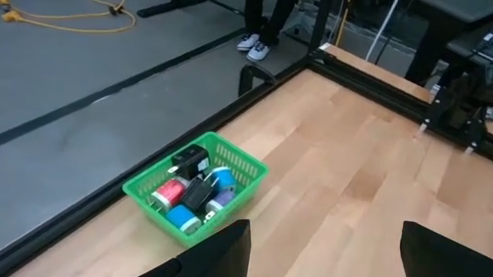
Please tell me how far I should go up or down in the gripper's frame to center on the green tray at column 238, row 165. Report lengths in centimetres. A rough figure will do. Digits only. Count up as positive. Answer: -9
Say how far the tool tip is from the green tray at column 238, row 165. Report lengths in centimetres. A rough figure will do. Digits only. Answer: 37
